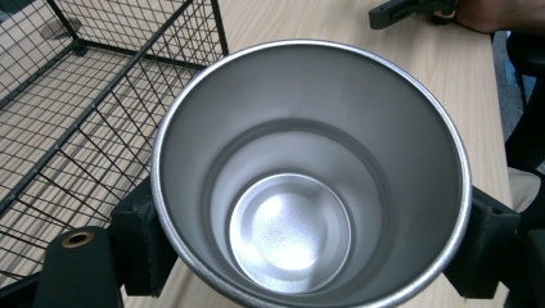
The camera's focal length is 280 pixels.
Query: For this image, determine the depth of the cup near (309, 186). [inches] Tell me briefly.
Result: Around 4.3 inches.
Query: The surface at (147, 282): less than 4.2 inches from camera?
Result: yes
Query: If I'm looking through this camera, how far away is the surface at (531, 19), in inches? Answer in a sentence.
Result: That's 12.0 inches.
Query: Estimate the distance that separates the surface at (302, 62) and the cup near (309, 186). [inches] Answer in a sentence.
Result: I get 1.9 inches.
